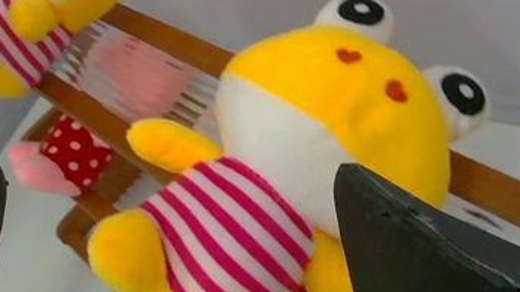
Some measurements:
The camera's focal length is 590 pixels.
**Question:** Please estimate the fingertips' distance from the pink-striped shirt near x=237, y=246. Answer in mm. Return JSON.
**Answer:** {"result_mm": 118}

